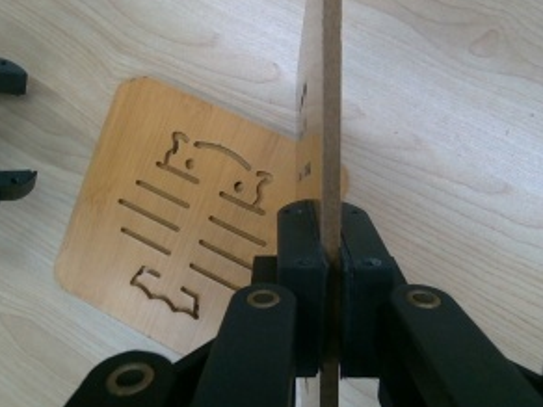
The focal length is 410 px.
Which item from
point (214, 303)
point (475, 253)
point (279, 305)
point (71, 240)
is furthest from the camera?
point (71, 240)

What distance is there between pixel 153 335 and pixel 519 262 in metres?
0.206

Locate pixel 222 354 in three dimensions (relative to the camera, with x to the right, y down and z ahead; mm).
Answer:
(-7, 22, 58)

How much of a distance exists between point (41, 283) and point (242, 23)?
0.206m

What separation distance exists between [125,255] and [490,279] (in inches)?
7.99

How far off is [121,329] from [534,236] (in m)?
0.241

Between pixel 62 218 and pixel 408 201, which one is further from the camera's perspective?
pixel 62 218

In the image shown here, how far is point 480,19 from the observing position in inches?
7.83

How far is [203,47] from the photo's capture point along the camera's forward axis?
0.232 m

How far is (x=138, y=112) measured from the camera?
0.235 m

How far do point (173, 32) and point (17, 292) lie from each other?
0.196m

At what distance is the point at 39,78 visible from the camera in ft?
0.846

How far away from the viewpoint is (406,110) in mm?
209

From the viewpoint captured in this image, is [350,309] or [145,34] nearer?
[350,309]

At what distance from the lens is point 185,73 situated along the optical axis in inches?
9.27

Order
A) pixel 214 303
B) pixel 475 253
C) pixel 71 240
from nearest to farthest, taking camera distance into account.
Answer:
pixel 475 253 → pixel 214 303 → pixel 71 240

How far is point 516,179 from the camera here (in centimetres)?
19.9

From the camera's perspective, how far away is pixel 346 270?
3.03 inches

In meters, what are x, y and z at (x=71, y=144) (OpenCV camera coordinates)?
(-0.124, -0.037, 0.255)

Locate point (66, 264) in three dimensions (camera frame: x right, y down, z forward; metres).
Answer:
(-0.127, 0.038, 0.253)

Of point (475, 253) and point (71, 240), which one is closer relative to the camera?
point (475, 253)

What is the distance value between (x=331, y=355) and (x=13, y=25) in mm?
288

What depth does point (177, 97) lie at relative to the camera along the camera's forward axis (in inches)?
9.01
